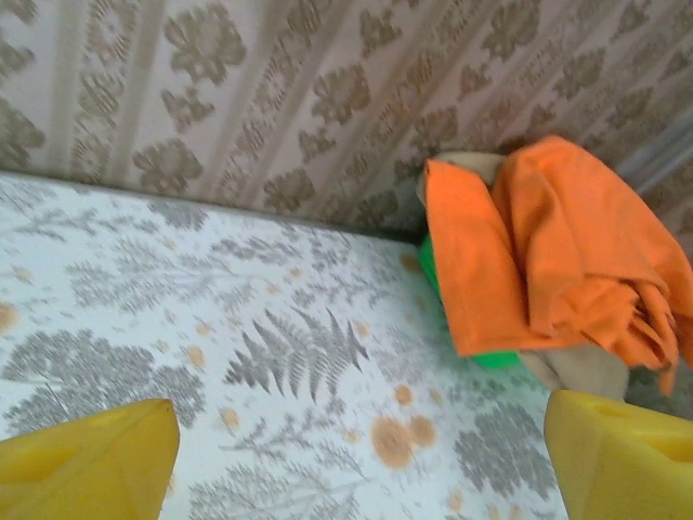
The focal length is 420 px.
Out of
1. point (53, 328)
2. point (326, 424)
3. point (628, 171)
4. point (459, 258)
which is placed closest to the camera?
point (53, 328)

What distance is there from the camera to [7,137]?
36.5 centimetres

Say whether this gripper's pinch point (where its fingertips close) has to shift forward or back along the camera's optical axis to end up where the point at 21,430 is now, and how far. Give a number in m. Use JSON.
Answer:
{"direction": "forward", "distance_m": 0.163}

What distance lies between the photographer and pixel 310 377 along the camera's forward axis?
38.9 centimetres

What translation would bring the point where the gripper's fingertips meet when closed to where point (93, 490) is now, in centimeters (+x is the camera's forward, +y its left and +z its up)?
(-2.7, 4.3, -0.2)

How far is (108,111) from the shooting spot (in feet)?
1.229

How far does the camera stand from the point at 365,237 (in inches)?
22.83

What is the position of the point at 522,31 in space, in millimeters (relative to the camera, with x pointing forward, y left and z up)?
(447, -184, 245)

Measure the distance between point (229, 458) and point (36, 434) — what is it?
261mm

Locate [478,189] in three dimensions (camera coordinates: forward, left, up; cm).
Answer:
(50.7, -15.4, 8.6)

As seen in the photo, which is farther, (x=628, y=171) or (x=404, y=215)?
(x=628, y=171)

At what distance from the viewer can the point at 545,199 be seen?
47.3cm

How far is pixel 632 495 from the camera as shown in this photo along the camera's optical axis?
0.213 ft

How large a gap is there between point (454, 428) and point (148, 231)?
0.365 meters

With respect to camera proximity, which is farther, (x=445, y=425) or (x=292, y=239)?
(x=292, y=239)

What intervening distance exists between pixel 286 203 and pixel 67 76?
0.256m

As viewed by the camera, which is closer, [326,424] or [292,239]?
[326,424]

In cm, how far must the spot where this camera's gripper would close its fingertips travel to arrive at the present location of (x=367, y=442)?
31.0

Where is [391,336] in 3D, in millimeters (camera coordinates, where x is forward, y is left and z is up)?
(480, -47, -86)

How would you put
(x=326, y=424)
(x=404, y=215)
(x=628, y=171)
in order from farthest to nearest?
(x=628, y=171)
(x=404, y=215)
(x=326, y=424)

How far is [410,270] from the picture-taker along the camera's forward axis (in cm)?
58.4

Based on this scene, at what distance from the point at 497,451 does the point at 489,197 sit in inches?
11.33

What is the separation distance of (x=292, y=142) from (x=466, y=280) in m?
0.243

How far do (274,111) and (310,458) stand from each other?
0.328 meters

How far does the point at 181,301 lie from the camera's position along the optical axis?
1.215 ft

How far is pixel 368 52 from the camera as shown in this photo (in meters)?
0.411

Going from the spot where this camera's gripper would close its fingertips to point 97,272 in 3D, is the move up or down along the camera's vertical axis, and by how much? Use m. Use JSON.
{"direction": "up", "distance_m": 0.025}
